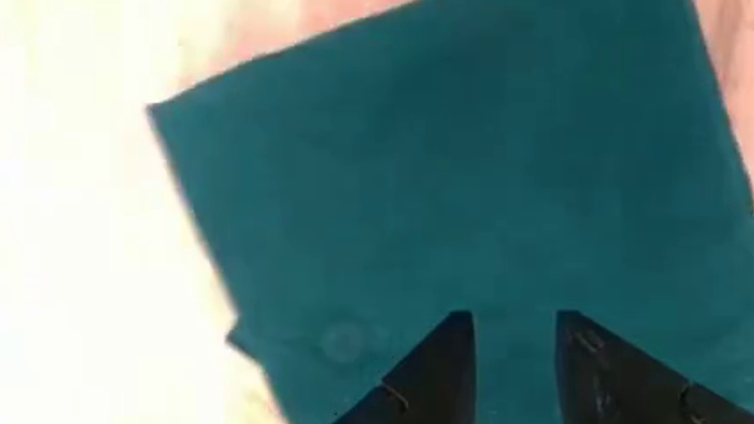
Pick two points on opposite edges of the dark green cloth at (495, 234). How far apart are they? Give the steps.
Real size ≈ 13.5 cm
Edges: (231, 341), (734, 138)
Apparent size = √((734 - 231)² + (341 - 138)²) = 542 px
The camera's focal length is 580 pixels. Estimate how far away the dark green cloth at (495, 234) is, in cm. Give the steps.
Depth = focal length · real size / apparent size = 580 · 13.5 / 542 = 14.4 cm
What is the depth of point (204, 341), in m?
0.165
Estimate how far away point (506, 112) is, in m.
0.124
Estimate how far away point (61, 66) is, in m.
0.141
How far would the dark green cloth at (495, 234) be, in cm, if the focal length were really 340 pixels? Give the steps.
Depth = focal length · real size / apparent size = 340 · 13.5 / 542 = 8.5 cm
